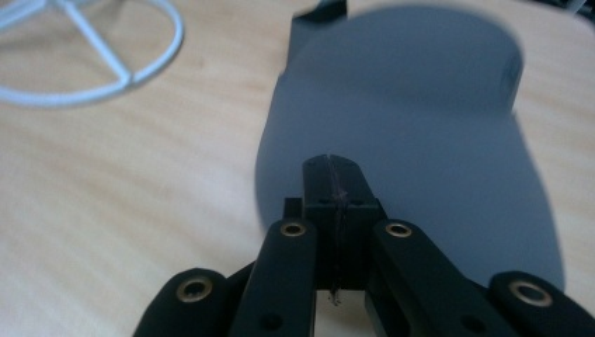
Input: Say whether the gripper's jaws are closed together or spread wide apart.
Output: Closed together
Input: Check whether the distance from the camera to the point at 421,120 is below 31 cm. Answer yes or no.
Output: yes
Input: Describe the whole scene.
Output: A black robot gripper with brass-coloured rings at its joints reaches in from the bottom of the view, over a light wood-grain surface. Just beyond its tips is a smooth grey object with a rounded outline and a raised part at its far end. Part of a white wire-like ring with spokes shows at the upper left.
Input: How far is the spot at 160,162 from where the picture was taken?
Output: 16.9 cm
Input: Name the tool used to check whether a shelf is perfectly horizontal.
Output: A spirit level
